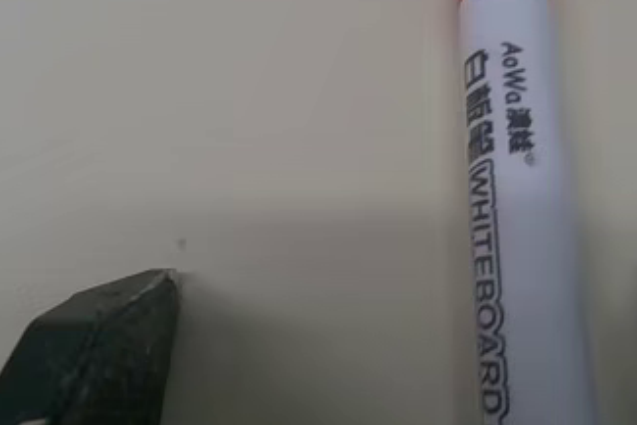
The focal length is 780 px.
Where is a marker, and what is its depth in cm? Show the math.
Location: (516, 320)
Opposite edges: (474, 267), (579, 260)
Apparent span = sqrt((579 - 474)**2 + (267 - 260)**2) = 105 px
Actual span ~ 1.4 cm
Distance from the camera = focal length * actual span / apparent span = 780 * 1.4 / 105 = 10.4 cm
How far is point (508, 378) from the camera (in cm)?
9.4
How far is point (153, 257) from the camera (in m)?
0.11
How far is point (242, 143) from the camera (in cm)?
12.0
